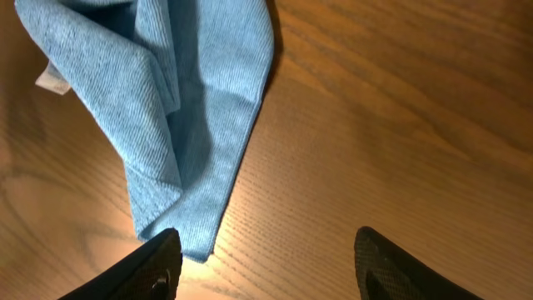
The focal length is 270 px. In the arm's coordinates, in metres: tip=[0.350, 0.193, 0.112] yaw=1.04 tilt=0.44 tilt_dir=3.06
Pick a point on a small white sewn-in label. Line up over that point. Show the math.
Small white sewn-in label: pixel (51, 80)
Spot straight below the gripper: (295, 187)
Error right in the picture ≈ -0.234 m
Error up in the picture ≈ 0.094 m
Picture right, in the arm's axes = (cos(yaw), sin(yaw)) = (cos(1.04), sin(1.04)) = (0.506, 0.862)
Picture up, in the arm's axes = (-sin(yaw), cos(yaw)) = (-0.862, 0.506)
Move = error right · picture right + error up · picture up = -0.234 · (0.506, 0.862) + 0.094 · (-0.862, 0.506) = (-0.199, -0.154) m
Target = tip + move = (0.350, 0.193) + (-0.199, -0.154) = (0.151, 0.039) m
Length of the move = √((-0.199)² + (-0.154)²) = 0.252 m
Lined up before the move (within 0.02 m)? 0.252 ≥ 0.02, so no
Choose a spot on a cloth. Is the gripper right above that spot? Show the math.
Cloth: pixel (161, 61)
Spot straight below the gripper: (295, 187)
Error right in the picture ≈ -0.097 m
Error up in the picture ≈ 0.096 m
Picture right, in the arm's axes = (cos(yaw), sin(yaw)) = (cos(1.04), sin(1.04)) = (0.506, 0.862)
Picture up, in the arm's axes = (-sin(yaw), cos(yaw)) = (-0.862, 0.506)
Move = error right · picture right + error up · picture up = -0.097 · (0.506, 0.862) + 0.096 · (-0.862, 0.506) = (-0.132, -0.035) m
Target = tip + move = (0.350, 0.193) + (-0.132, -0.035) = (0.218, 0.158) m
Length of the move = √((-0.132)² + (-0.035)²) = 0.137 m
Lined up (within 0.02 m)? 0.137 ≥ 0.02, so no
